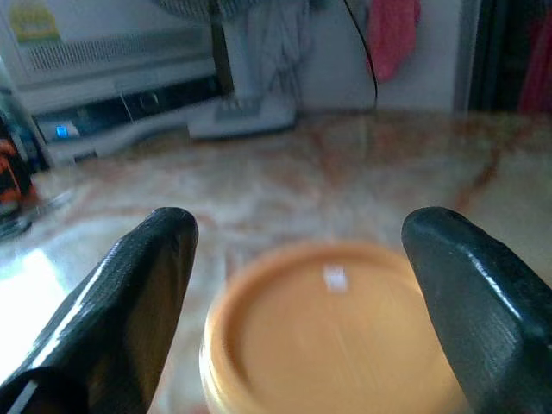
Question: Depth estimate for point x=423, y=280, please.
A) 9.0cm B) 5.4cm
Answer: A

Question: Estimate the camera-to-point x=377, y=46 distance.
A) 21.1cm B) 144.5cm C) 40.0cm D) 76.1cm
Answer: D

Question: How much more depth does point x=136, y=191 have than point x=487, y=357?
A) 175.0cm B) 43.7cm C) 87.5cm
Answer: B

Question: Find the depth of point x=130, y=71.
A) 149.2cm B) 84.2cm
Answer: B

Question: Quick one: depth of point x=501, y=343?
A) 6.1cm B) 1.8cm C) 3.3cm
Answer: A

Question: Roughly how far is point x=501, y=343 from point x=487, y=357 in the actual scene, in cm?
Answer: 0.5cm

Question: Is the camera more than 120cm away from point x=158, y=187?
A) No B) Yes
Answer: A

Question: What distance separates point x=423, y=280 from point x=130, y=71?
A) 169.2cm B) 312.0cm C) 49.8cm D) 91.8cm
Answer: D

